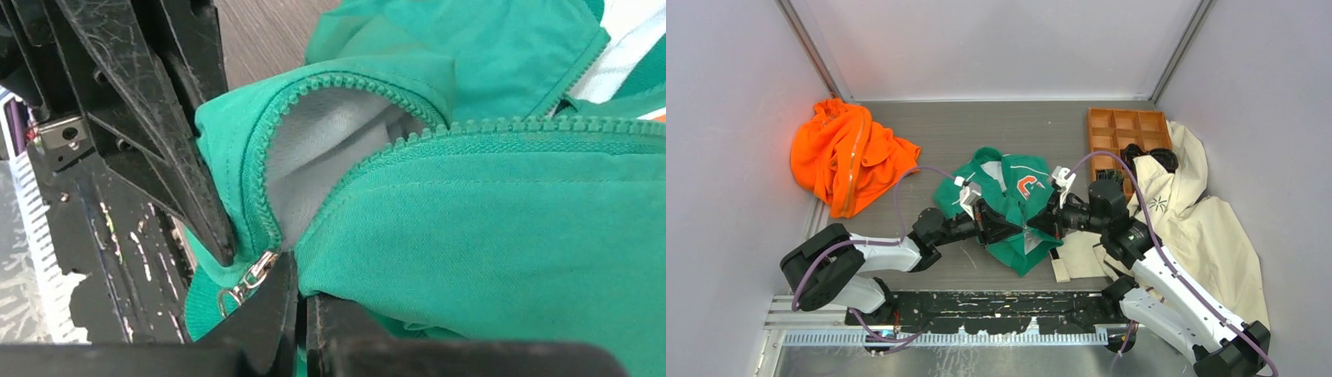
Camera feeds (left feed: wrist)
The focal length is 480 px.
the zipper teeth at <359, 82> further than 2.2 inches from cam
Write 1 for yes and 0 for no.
1
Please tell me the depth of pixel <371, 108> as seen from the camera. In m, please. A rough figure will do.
Around 0.14 metres
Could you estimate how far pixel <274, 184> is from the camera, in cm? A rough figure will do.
Around 15 centimetres
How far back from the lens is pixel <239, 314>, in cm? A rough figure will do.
Around 9 centimetres
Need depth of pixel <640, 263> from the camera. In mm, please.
Around 113 millimetres
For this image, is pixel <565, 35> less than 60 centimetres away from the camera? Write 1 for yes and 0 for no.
1
